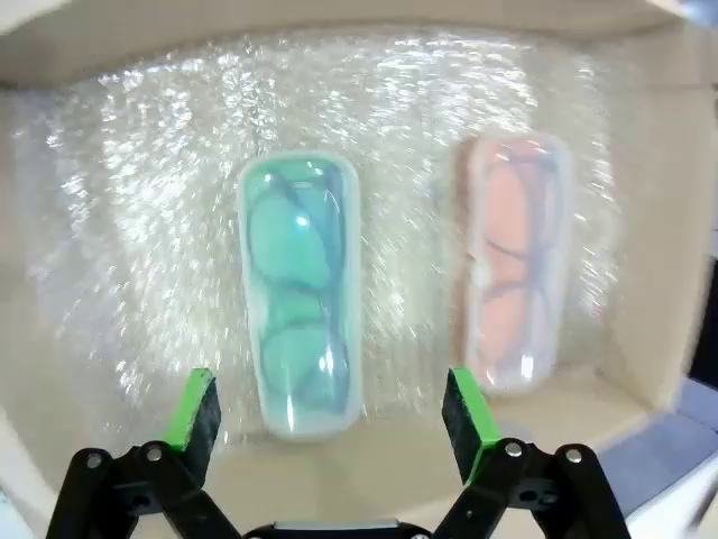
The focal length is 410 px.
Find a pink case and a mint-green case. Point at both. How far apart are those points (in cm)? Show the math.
Pink case: at (518, 258), depth ≈ 21.8 cm
Mint-green case: at (301, 292), depth ≈ 20.1 cm
Offset in the image plane ≈ 12.1 cm
Depth offset = 21.8 - 20.1 = 1.7 cm
Distance = √(offset in the image plane² + depth offset²) = √(12.1² + 1.7²) = 12.2 cm
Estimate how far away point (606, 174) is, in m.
0.223
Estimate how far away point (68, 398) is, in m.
0.172
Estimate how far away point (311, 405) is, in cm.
22.5
